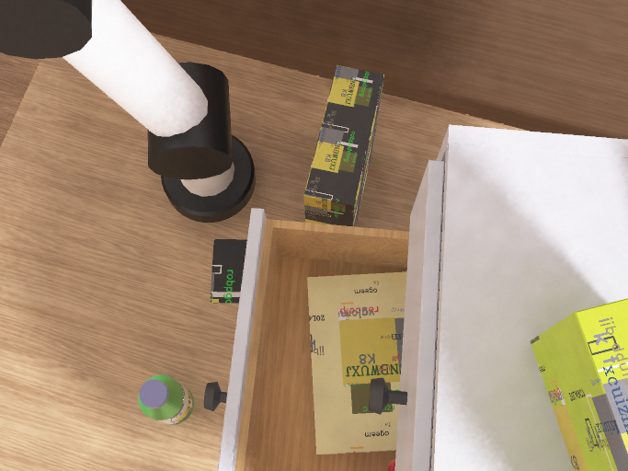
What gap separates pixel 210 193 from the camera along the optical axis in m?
0.997

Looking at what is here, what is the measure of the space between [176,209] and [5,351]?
280 mm

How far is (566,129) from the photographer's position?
115.5cm

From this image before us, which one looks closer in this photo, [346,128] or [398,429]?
[398,429]

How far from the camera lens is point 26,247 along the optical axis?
3.356 ft

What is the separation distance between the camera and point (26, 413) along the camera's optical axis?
3.146 ft

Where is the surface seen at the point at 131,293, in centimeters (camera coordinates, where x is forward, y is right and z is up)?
(100.3, -23.7, -7.6)

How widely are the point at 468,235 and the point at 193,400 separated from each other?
0.529m

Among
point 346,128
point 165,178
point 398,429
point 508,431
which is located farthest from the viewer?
point 165,178

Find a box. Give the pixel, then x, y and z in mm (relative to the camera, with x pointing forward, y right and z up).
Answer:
(344, 148), at (837, 33, 95)

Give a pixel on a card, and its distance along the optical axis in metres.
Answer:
(227, 269), 1.010 metres

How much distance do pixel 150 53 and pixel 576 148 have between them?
391 millimetres

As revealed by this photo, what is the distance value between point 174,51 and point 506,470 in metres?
0.810

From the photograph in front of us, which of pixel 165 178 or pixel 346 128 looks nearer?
pixel 346 128

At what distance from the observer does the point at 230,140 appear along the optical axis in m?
0.865

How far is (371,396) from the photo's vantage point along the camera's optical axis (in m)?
0.579

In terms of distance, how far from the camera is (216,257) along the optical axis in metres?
1.016

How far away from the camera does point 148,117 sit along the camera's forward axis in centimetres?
77.7

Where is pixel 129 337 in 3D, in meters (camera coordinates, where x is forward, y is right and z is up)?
(0.986, -0.236, -0.130)

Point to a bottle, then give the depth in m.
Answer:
(165,400), 0.844 m

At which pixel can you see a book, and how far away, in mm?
[354, 357], 794 mm
